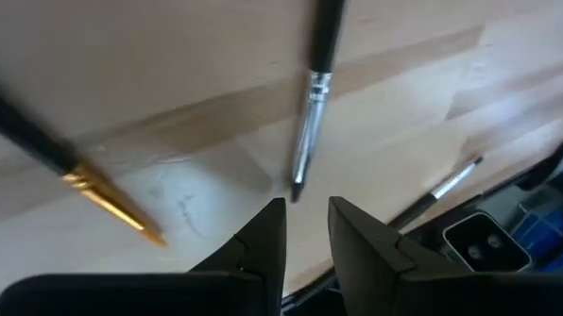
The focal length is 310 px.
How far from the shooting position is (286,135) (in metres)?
0.098

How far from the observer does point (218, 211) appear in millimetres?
106

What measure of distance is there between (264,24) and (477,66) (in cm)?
9.8

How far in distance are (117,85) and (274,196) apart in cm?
6.7

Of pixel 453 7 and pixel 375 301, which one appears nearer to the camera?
pixel 375 301

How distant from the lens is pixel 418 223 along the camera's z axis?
208 mm

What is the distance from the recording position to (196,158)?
87 millimetres

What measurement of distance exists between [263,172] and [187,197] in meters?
0.026

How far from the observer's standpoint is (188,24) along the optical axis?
2.51 inches

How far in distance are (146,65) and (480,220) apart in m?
0.232

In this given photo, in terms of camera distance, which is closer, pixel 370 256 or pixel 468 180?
pixel 370 256

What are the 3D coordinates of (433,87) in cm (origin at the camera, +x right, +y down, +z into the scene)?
(5.9, -2.7, 11.7)

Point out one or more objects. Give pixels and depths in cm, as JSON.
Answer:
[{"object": "dark-handled paintbrush", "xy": [312, 89], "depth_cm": 8.9}, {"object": "gold-ferruled brush", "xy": [69, 170], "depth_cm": 6.9}]

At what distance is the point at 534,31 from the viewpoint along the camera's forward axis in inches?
4.91

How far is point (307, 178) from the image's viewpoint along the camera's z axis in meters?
0.118

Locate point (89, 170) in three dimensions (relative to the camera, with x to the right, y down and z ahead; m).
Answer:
(-0.047, 0.003, 0.074)

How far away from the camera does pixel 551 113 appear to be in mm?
194

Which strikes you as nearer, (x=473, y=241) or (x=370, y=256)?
(x=370, y=256)
